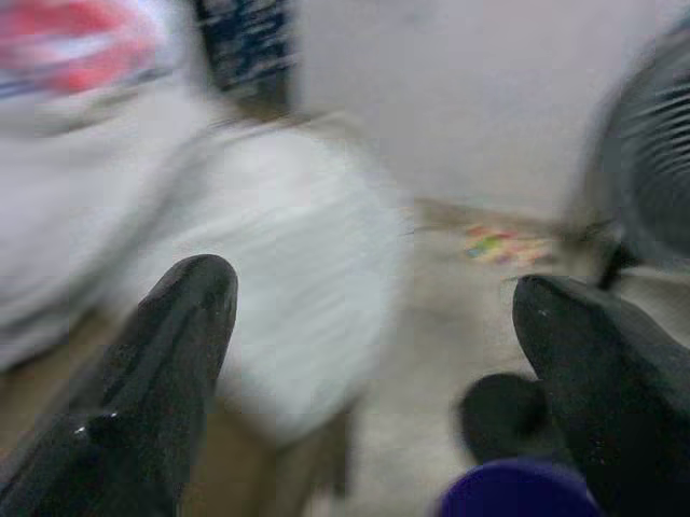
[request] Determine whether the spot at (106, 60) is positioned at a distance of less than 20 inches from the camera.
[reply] yes
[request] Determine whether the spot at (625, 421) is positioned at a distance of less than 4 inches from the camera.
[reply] yes
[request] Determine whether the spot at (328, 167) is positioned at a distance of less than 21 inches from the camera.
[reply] yes
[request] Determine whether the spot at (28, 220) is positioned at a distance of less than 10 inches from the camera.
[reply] yes
